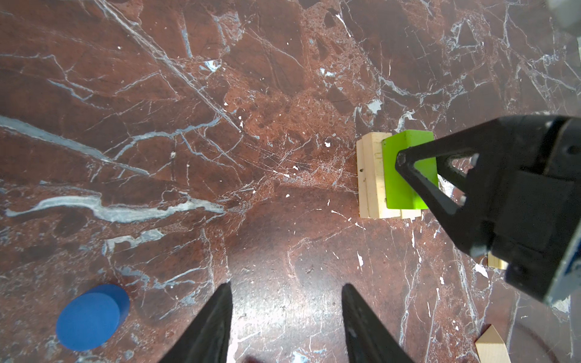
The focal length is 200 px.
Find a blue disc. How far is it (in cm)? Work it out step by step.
Location: (87, 323)
Opposite edges: (69, 303), (106, 340)
Size in the image = sqrt((106 - 69)^2 + (340 - 303)^2) = 52 px
Real size ≈ 3.0 cm
Distance = focal length * real size / size in the image = 200 * 3.0 / 52 = 11.5 cm
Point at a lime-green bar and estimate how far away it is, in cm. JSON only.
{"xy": [402, 198], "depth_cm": 17.0}
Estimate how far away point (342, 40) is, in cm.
22.6
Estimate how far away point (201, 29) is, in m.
0.176
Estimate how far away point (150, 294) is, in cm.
14.6
